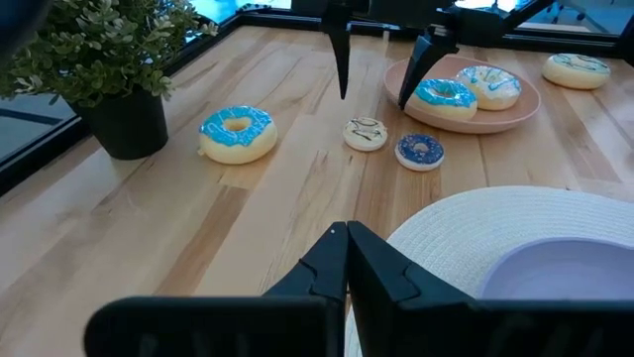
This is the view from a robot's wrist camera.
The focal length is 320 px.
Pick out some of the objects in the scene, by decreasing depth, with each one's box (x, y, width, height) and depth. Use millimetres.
- white frosted donut: [542, 54, 68, 35]; 452 mm
- pink plate: [384, 55, 157, 79]; 397 mm
- white frosted donut: [457, 65, 64, 45]; 389 mm
- blue frosted donut: [415, 79, 62, 29]; 381 mm
- small white donut: [410, 79, 67, 42]; 366 mm
- small white donut: [343, 117, 44, 35]; 343 mm
- blue frosted donut: [199, 106, 73, 41]; 329 mm
- small white donut: [394, 134, 50, 38]; 323 mm
- white frosted donut: [199, 106, 78, 59]; 319 mm
- white round placemat: [346, 186, 288, 171]; 259 mm
- green potted plant: [0, 0, 216, 160]; 245 mm
- lavender plate: [479, 238, 155, 62]; 226 mm

